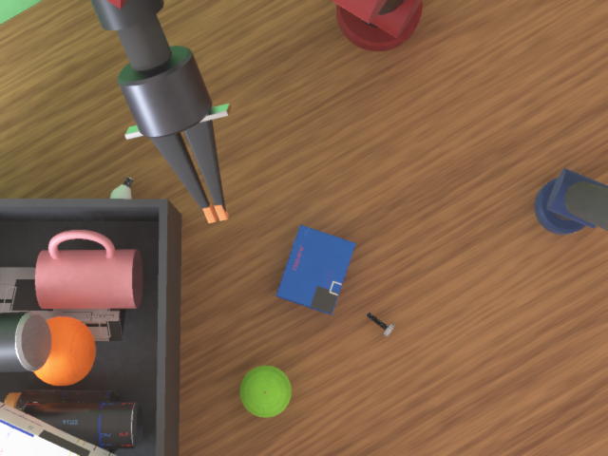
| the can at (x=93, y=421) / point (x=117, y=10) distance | 1.6 feet |
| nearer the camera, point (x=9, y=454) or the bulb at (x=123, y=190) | point (x=9, y=454) |
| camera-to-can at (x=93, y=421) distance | 4.6 feet |
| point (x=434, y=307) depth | 5.1 feet |
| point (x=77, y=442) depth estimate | 4.5 feet |
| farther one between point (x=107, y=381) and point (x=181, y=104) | point (x=107, y=381) |
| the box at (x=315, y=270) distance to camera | 5.0 feet |
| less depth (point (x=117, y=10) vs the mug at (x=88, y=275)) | point (x=117, y=10) |
